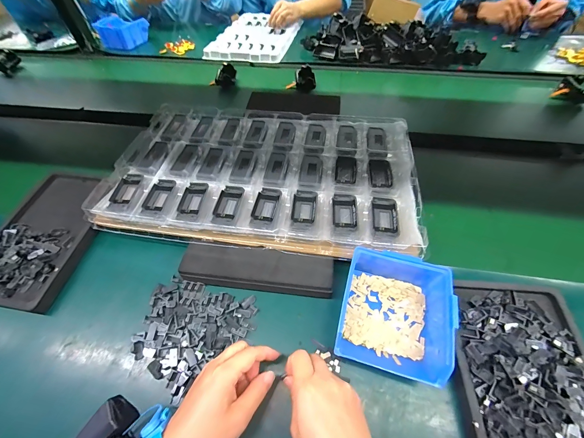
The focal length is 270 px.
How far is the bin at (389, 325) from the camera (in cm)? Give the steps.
Endpoints: (342, 299), (458, 328)
True size ≈ 15.1 cm
Size in pixels = sqrt((458 - 342)^2 + (328 - 299)^2) = 120 px
Distance = focal length * true size / size in pixels = 270 * 15.1 / 120 = 34.0 cm
